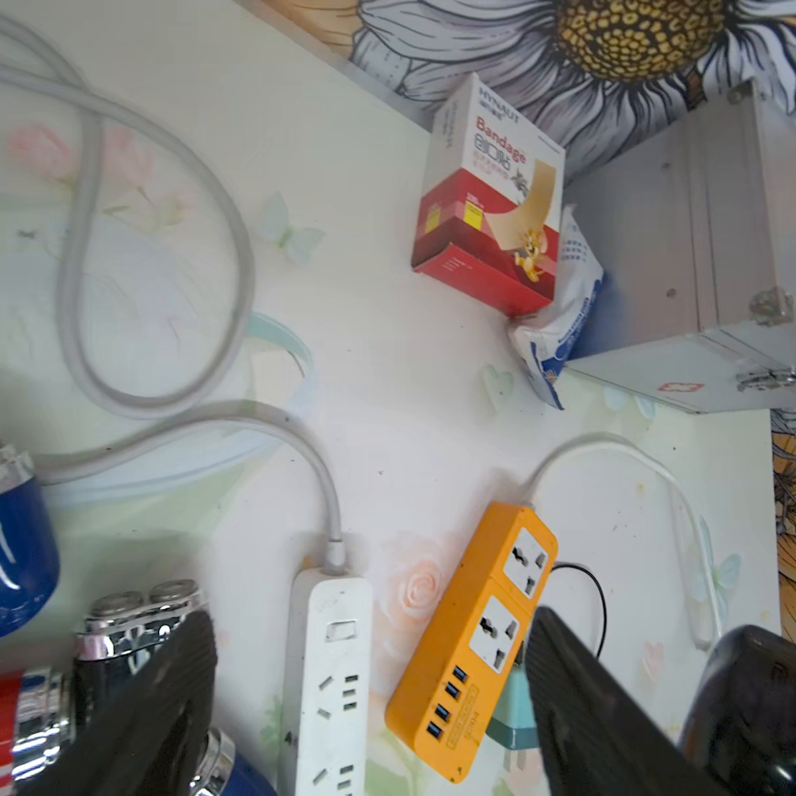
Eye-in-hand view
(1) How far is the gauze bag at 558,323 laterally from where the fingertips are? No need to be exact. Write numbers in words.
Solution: Right: fourteen centimetres
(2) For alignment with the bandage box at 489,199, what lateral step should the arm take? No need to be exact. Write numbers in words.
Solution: Right: eight centimetres
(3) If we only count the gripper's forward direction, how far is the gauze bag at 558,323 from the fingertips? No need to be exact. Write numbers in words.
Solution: Twenty-five centimetres
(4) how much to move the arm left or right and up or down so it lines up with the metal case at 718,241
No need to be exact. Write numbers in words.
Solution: Right: twenty-three centimetres, up: three centimetres
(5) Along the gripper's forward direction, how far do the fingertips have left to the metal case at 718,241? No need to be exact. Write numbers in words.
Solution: Twenty-four centimetres
